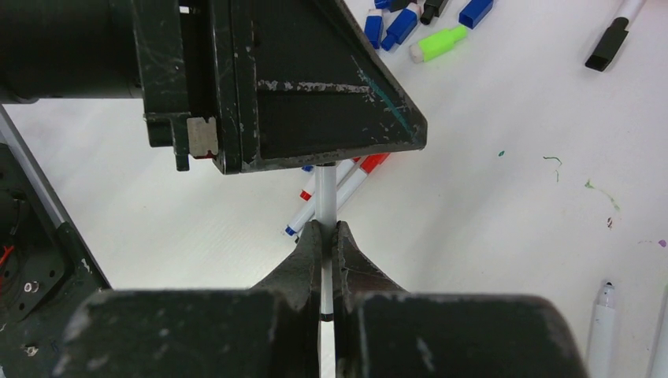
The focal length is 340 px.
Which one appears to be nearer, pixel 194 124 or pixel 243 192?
pixel 194 124

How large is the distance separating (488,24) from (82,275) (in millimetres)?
398

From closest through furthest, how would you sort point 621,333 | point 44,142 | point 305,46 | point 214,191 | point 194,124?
1. point 194,124
2. point 305,46
3. point 621,333
4. point 214,191
5. point 44,142

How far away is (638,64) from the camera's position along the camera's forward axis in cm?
21.8

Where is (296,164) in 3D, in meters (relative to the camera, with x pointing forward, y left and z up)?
(0.109, 0.011, 0.008)

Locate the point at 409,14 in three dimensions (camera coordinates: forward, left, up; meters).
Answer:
(0.261, -0.059, 0.135)

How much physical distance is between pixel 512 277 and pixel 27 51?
0.24 meters

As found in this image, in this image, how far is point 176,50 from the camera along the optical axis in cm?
8.1

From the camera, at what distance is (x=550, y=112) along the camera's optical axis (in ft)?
0.74

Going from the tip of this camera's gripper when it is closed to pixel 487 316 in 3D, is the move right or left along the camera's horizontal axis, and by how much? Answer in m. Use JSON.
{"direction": "right", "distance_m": 0.017}

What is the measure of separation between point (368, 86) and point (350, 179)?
0.424 feet

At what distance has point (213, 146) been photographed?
0.09 metres

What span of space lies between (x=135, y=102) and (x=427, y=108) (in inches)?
11.06

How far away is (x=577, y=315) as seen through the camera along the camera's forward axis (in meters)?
0.20

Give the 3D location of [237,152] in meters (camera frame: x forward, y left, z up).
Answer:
(0.091, 0.025, 0.010)

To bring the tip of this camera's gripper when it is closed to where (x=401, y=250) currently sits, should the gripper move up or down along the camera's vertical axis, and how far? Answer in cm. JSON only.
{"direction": "down", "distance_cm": 2.4}

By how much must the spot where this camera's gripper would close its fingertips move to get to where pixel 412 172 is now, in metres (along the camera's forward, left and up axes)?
(0.094, -0.059, 0.030)

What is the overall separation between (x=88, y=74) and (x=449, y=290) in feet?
0.70

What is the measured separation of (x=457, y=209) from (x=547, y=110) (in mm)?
90

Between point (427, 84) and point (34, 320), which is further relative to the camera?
point (34, 320)

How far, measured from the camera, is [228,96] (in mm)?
87

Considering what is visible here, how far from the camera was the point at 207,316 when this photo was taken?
33 millimetres

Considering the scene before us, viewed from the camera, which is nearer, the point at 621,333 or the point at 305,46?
the point at 305,46

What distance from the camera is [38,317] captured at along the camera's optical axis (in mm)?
299

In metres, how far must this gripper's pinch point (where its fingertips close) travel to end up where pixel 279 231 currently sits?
0.12

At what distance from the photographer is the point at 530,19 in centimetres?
24.5

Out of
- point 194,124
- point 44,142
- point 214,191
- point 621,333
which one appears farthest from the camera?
point 44,142
